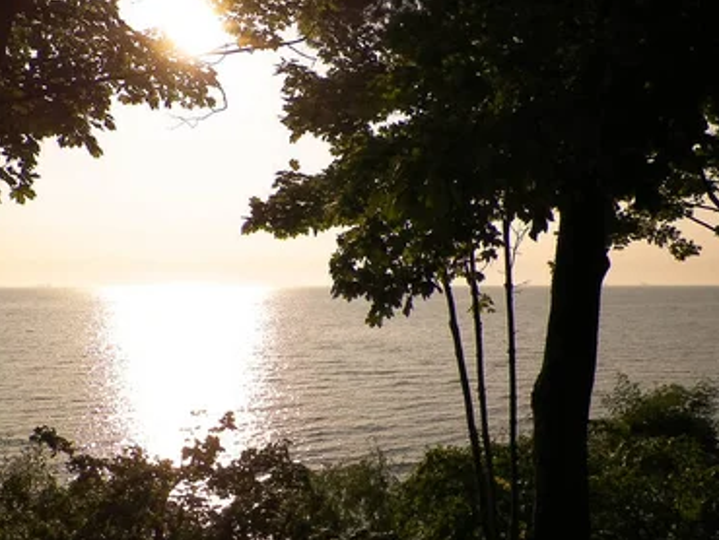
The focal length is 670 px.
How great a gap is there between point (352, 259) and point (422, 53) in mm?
4995

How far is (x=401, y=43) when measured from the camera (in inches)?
220

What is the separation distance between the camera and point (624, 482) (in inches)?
702

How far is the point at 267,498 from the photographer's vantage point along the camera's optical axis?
11.2 meters

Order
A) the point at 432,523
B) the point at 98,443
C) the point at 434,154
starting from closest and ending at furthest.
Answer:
1. the point at 434,154
2. the point at 432,523
3. the point at 98,443

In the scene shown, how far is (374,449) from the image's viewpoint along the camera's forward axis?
53.5 m

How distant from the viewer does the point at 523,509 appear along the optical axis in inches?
676

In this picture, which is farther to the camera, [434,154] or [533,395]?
[533,395]

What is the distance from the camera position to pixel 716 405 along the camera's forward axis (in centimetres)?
6800

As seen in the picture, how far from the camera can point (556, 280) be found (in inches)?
255

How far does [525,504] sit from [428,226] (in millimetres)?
14102

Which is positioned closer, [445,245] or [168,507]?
[445,245]

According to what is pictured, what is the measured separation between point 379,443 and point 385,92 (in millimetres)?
52079

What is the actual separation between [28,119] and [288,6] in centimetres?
382

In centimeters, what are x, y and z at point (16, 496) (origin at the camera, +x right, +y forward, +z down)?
(-667, 1251, 440)

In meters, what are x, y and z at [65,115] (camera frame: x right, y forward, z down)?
(-3.92, 8.59, -2.05)

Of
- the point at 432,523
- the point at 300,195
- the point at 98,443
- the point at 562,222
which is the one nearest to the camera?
the point at 562,222

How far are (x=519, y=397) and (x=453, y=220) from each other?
223ft

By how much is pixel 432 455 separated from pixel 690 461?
34.8ft

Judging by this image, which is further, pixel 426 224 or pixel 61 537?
pixel 61 537

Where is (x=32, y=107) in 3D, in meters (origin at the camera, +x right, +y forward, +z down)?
(-4.38, 8.61, -2.17)

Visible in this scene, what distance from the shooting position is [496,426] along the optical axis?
196ft

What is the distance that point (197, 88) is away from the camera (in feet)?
28.7
